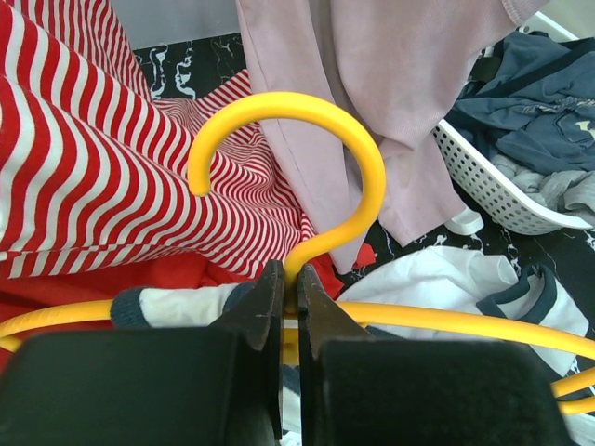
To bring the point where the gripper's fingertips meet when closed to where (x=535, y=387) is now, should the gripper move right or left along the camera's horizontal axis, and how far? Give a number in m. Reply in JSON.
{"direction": "right", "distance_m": 0.023}

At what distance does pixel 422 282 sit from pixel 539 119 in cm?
24.0

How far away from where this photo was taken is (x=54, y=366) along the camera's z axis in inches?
1.25

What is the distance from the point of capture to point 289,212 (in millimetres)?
349

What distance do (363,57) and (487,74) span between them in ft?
0.750

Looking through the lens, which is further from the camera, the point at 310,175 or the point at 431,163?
the point at 431,163

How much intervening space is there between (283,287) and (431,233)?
356 mm

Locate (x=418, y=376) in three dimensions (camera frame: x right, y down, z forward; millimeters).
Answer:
(12, 15, 35)

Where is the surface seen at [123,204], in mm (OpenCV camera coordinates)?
(-77, -10, 159)

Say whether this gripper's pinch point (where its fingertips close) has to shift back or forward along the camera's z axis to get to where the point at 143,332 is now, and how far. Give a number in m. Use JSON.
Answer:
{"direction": "back", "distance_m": 0.115}

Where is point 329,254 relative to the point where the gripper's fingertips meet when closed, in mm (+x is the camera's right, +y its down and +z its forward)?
(32, 8, 210)

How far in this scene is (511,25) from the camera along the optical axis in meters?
0.214

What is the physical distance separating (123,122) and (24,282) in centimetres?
11.4

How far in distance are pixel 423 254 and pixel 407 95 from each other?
0.186 m

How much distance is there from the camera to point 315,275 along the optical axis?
0.130 metres

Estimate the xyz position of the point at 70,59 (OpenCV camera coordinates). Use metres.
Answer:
(-0.100, -0.073, 0.156)

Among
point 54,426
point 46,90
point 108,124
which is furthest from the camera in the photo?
point 108,124

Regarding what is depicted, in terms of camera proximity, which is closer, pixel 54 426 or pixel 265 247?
pixel 54 426

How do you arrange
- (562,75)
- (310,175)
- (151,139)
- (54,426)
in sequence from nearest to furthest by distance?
1. (54,426)
2. (151,139)
3. (310,175)
4. (562,75)

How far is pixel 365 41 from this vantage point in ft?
0.999

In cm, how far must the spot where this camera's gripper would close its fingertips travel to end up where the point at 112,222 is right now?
8.8

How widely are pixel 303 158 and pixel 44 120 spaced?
248 mm

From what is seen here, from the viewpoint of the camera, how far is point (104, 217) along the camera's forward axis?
0.525 feet

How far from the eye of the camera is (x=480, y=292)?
0.388 meters

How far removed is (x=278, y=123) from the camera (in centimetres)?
34.2

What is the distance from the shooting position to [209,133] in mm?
95

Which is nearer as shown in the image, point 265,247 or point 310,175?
point 265,247
